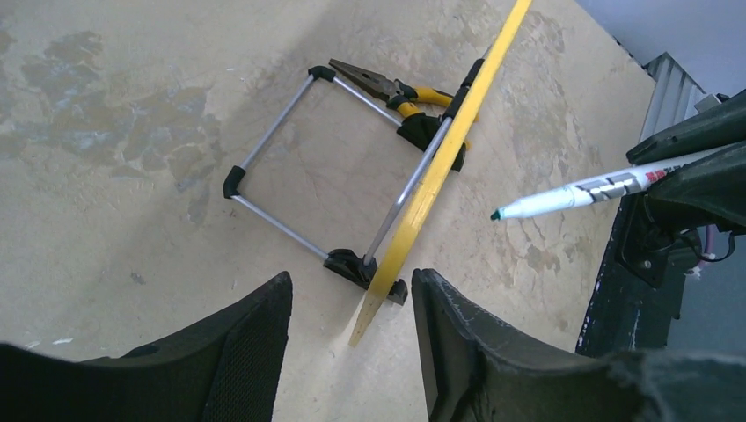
(1) What's the fingertip-to-target distance if the target is the white plastic marker?
[A] 36.3 centimeters
[B] 19.2 centimeters
[C] 10.1 centimeters
Solution: C
